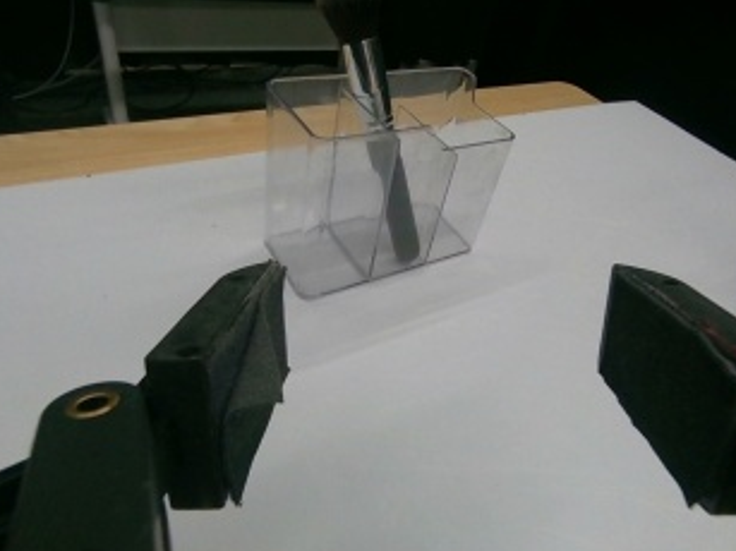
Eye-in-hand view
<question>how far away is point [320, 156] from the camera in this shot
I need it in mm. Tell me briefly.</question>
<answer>The distance between the lens and point [320, 156] is 232 mm.</answer>
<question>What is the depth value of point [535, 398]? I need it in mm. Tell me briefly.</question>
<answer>Measured from the camera, point [535, 398] is 267 mm away.</answer>
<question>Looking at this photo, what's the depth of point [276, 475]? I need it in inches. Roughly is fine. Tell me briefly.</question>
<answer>Seen from the camera, point [276, 475] lies at a depth of 9 in.</answer>
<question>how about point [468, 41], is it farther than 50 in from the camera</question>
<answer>yes</answer>
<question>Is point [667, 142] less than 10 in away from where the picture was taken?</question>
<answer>no</answer>
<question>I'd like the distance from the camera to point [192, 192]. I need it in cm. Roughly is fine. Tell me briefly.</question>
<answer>Along the camera's viewing axis, point [192, 192] is 35 cm out.</answer>
